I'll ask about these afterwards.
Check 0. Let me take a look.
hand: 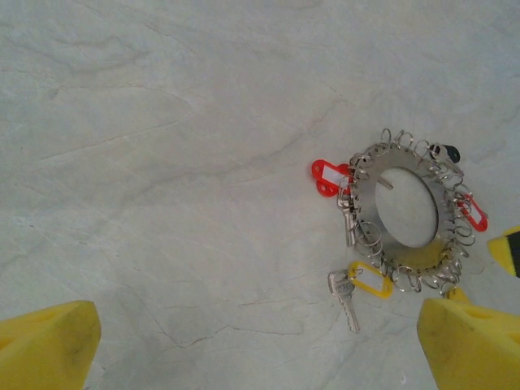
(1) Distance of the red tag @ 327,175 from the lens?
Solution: 29.7 cm
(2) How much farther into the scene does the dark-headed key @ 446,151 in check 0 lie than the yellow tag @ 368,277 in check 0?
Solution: 9.5 cm
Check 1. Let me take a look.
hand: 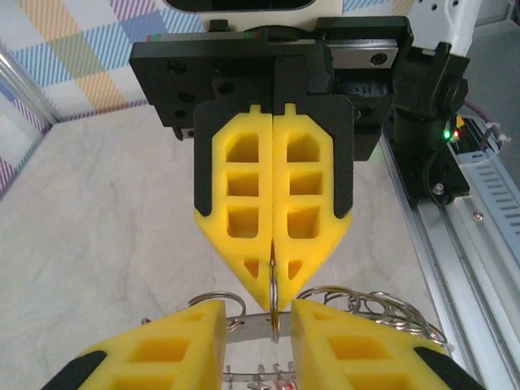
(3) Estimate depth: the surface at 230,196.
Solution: 10.0 cm
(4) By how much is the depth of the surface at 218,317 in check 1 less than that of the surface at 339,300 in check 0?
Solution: 19.0 cm
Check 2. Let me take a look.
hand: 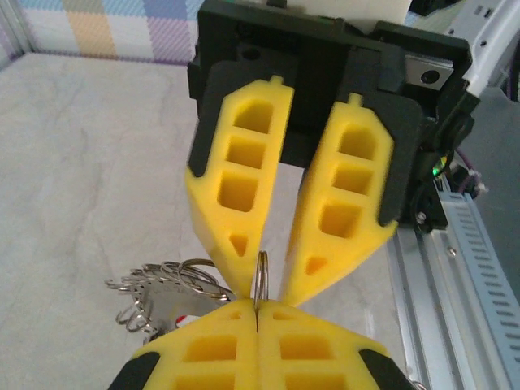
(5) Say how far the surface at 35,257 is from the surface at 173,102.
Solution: 33.7 cm
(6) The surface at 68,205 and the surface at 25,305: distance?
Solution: 13.2 cm
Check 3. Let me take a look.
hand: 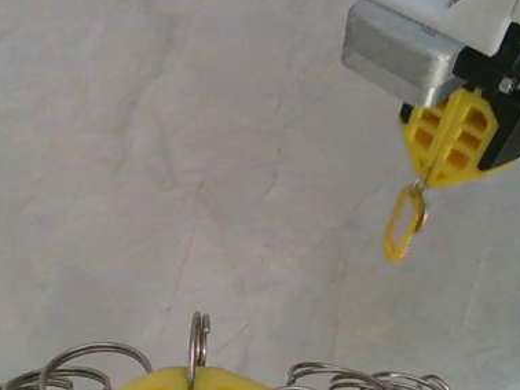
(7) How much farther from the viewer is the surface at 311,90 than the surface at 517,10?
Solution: 26.9 cm
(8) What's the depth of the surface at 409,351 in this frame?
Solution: 32.5 cm
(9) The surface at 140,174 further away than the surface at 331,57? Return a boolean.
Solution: false
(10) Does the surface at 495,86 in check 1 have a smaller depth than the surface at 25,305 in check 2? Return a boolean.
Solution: false
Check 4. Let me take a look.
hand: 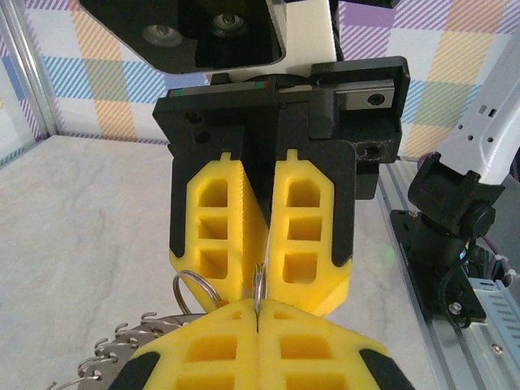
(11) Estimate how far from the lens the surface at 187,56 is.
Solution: 8.4 cm
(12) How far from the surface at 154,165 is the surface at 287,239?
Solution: 58.0 cm
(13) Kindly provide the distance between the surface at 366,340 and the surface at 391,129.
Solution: 8.7 cm
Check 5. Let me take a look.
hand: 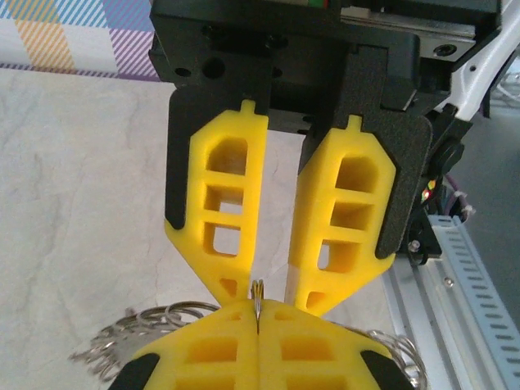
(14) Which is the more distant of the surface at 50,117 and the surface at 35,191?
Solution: the surface at 50,117
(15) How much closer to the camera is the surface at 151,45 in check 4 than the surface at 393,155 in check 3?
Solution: 33.2 cm
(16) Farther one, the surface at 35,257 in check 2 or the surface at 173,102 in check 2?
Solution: the surface at 173,102 in check 2
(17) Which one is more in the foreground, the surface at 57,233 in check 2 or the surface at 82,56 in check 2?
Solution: the surface at 57,233 in check 2
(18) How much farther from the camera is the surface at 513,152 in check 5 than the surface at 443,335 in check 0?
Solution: 46.1 cm
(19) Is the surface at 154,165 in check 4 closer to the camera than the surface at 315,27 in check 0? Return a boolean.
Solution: false
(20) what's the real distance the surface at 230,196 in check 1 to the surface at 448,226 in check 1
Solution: 35.2 cm
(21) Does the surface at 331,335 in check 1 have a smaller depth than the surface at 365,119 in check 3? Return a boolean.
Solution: true
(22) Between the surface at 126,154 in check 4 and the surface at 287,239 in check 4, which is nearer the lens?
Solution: the surface at 287,239 in check 4
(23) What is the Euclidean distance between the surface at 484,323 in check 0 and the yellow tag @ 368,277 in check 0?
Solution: 22.0 cm
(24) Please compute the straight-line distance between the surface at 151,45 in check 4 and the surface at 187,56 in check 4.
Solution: 0.9 cm
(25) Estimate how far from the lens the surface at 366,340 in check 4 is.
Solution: 6.7 cm
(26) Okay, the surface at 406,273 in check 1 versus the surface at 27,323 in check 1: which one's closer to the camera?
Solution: the surface at 406,273 in check 1
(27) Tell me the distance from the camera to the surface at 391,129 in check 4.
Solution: 12.6 cm
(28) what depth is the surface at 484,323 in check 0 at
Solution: 7.3 cm
